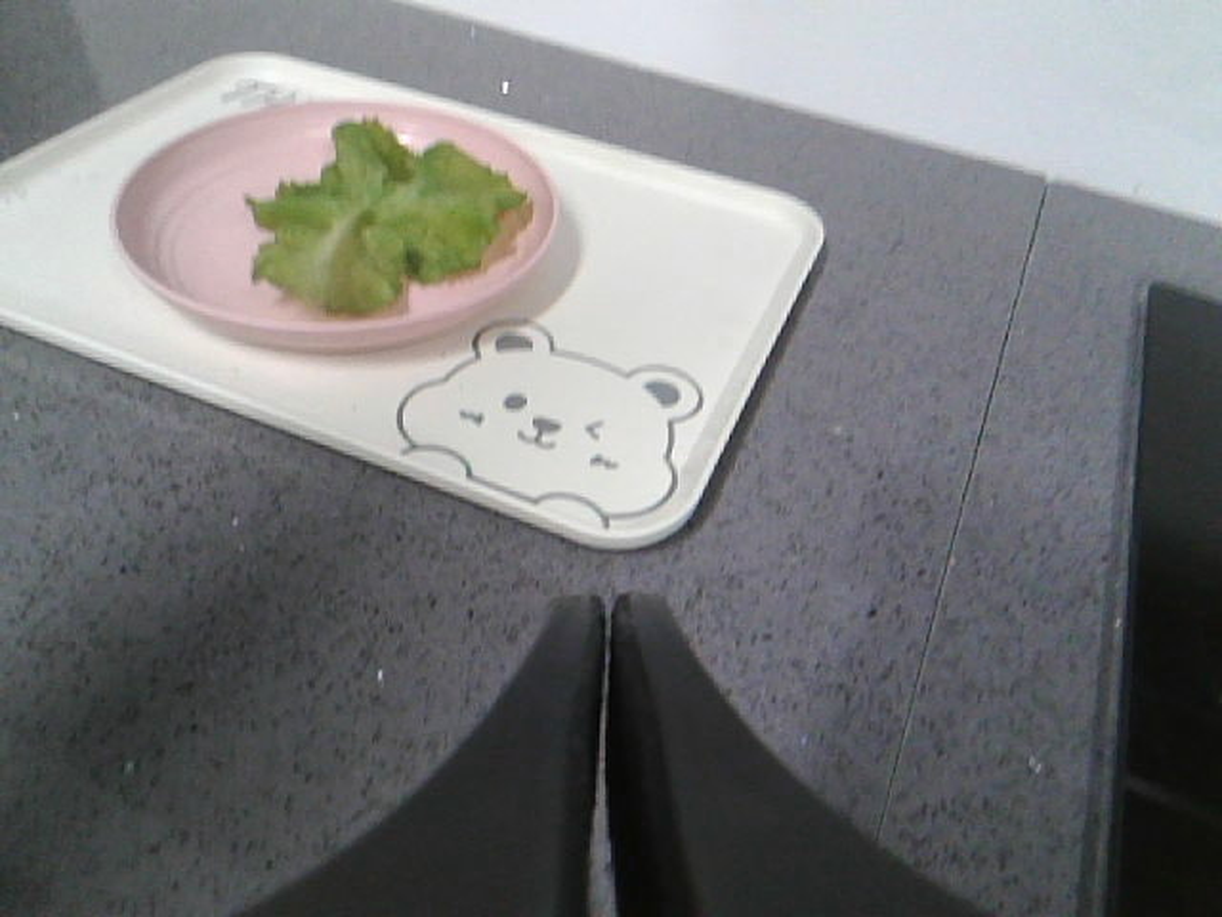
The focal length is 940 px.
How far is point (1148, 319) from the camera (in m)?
0.484
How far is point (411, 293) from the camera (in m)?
0.429
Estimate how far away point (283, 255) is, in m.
0.403
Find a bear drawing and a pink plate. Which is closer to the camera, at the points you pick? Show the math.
Bear drawing: pixel (541, 421), depth ≈ 38.3 cm
Pink plate: pixel (188, 234), depth ≈ 44.4 cm
Comparison: 38.3 < 44.4
Closer: bear drawing
